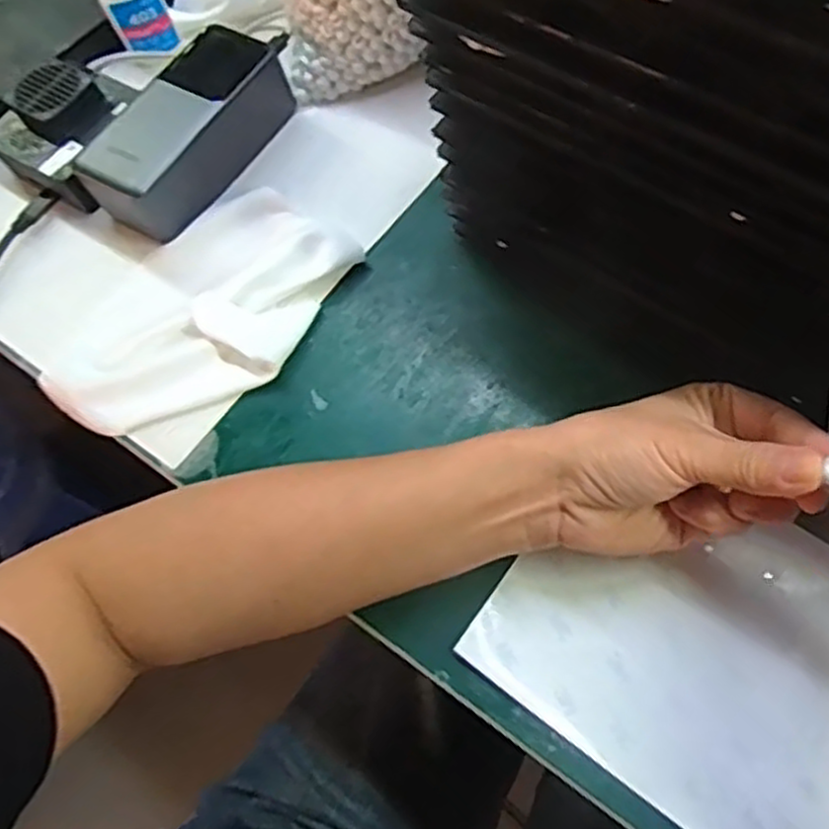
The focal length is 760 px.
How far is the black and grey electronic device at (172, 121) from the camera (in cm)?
45.9
